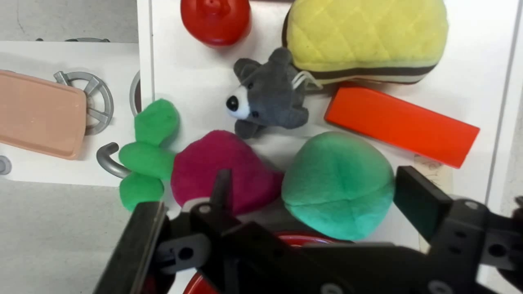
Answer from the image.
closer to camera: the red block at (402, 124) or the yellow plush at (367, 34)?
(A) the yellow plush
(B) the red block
A
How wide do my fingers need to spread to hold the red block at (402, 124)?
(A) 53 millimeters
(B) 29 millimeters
B
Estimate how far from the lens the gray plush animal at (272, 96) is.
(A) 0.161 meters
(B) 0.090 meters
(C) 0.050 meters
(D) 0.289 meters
A
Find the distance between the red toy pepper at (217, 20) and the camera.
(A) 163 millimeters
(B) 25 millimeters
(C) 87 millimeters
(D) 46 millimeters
A
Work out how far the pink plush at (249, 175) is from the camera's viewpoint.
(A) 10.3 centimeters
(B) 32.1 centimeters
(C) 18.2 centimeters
C
